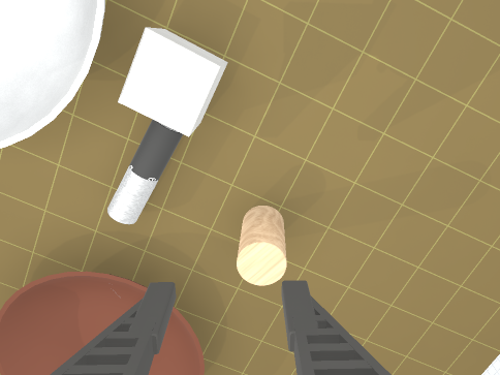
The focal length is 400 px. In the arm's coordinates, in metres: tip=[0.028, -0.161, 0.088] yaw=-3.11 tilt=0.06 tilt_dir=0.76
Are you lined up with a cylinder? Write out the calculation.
Cylinder: pixel (261, 246)
Spot straight below the gripper: (242, 208)
Offset right in the picture ≈ 0.013 m
Offset up in the picture ≈ 0.000 m
Picture right, in the arm's axes = (cos(yaw), sin(yaw)) = (cos(-3.11), sin(-3.11)) = (-1.000, -0.032)
Picture up, in the arm's axes = (-sin(yaw), cos(yaw)) = (0.032, -1.000)
Move = offset right × picture right + offset up × picture up = 0.013 × (-1.000, -0.032) + 0.000 × (0.032, -1.000) = (-0.013, 0.000) m
Target = tip + move = (0.028, -0.161) + (-0.013, 0.000) = (0.015, -0.161) m
Length of the move = √((-0.013)² + 0.000²) = 0.013 m
Lined up (within 0.02 m)? 0.013 < 0.02, so yes
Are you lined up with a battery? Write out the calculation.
Battery: pixel (144, 173)
Spot straight below the gripper: (242, 208)
Offset right in the picture ≈ -0.053 m
Offset up in the picture ≈ 0.029 m
Picture right, in the arm's axes = (cos(yaw), sin(yaw)) = (cos(-3.11), sin(-3.11)) = (-1.000, -0.032)
Picture up, in the arm's axes = (-sin(yaw), cos(yaw)) = (0.032, -1.000)
Move = offset right × picture right + offset up × picture up = -0.053 × (-1.000, -0.032) + 0.029 × (0.032, -1.000) = (0.054, -0.027) m
Target = tip + move = (0.028, -0.161) + (0.054, -0.027) = (0.082, -0.188) m
Length of the move = √(0.054² + (-0.027)²) = 0.060 m
Lined up (within 0.02 m)? 0.060 ≥ 0.02, so no
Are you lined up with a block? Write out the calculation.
Block: pixel (172, 81)
Spot straight below the gripper: (242, 208)
Offset right in the picture ≈ -0.028 m
Offset up in the picture ≈ 0.080 m
Picture right, in the arm's axes = (cos(yaw), sin(yaw)) = (cos(-3.11), sin(-3.11)) = (-1.000, -0.032)
Picture up, in the arm's axes = (-sin(yaw), cos(yaw)) = (0.032, -1.000)
Move = offset right × picture right + offset up × picture up = -0.028 × (-1.000, -0.032) + 0.080 × (0.032, -1.000) = (0.031, -0.079) m
Target = tip + move = (0.028, -0.161) + (0.031, -0.079) = (0.059, -0.240) m
Length of the move = √(0.031² + (-0.079)²) = 0.085 m
Lined up (within 0.02 m)? 0.085 ≥ 0.02, so no
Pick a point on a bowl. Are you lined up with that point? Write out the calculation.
Bowl: pixel (73, 320)
Spot straight below the gripper: (242, 208)
Offset right in the picture ≈ -0.119 m
Offset up in the picture ≈ -0.084 m
Picture right, in the arm's axes = (cos(yaw), sin(yaw)) = (cos(-3.11), sin(-3.11)) = (-1.000, -0.032)
Picture up, in the arm's axes = (-sin(yaw), cos(yaw)) = (0.032, -1.000)
Move = offset right × picture right + offset up × picture up = -0.119 × (-1.000, -0.032) + (-0.084) × (0.032, -1.000) = (0.116, 0.088) m
Target = tip + move = (0.028, -0.161) + (0.116, 0.088) = (0.144, -0.073) m
Length of the move = √(0.116² + 0.088²) = 0.146 m
Lined up (within 0.02 m)? 0.146 ≥ 0.02, so no
